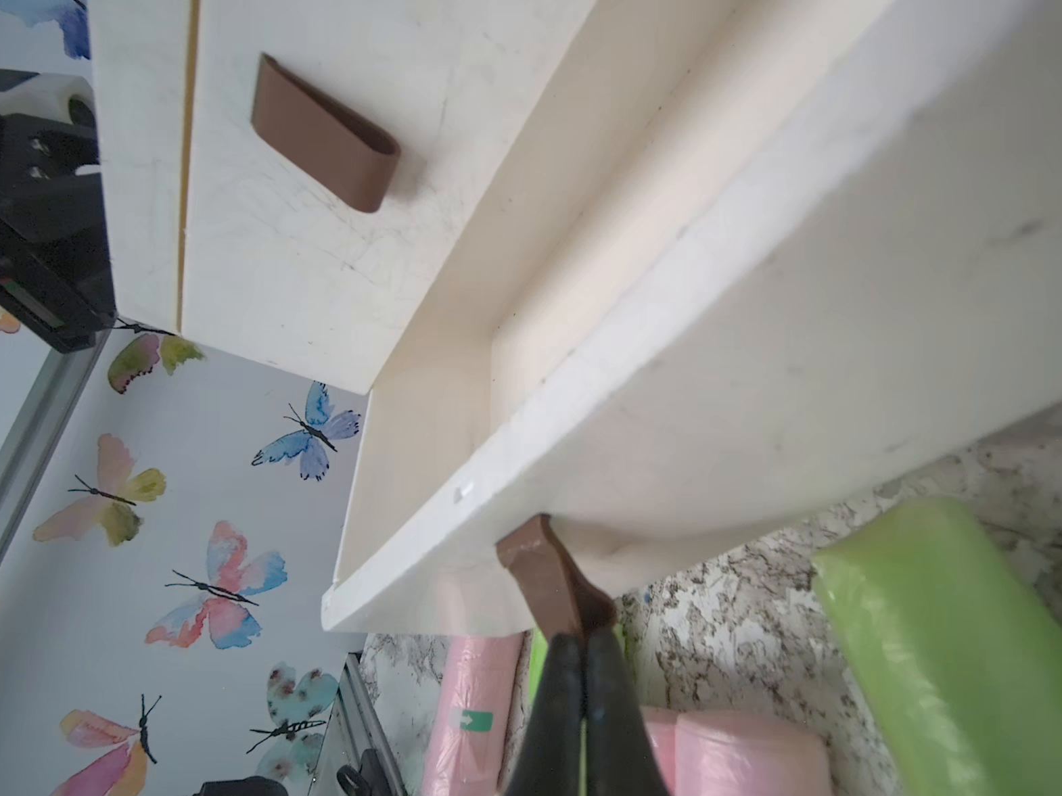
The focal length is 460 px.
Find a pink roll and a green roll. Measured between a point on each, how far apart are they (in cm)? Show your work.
Pink roll: at (466, 748), depth ≈ 28.0 cm
Green roll: at (1007, 731), depth ≈ 9.8 cm
Gap in the image plane ≈ 20.7 cm
Depth gap = 28.0 - 9.8 = 18.2 cm
Distance = √(gap in the image plane² + depth gap²) = √(20.7² + 18.2²) = 27.6 cm
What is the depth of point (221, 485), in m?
0.593
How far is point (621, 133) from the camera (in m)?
0.174
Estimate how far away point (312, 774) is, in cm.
61.4
